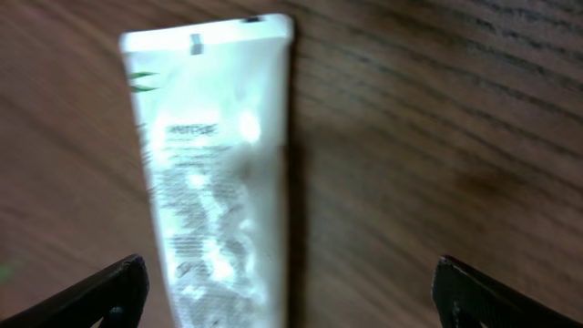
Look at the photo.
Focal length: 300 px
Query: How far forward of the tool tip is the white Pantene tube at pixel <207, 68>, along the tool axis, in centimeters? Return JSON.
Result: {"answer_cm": 4.4}
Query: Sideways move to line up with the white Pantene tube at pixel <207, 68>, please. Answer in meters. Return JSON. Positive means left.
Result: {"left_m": 0.031}
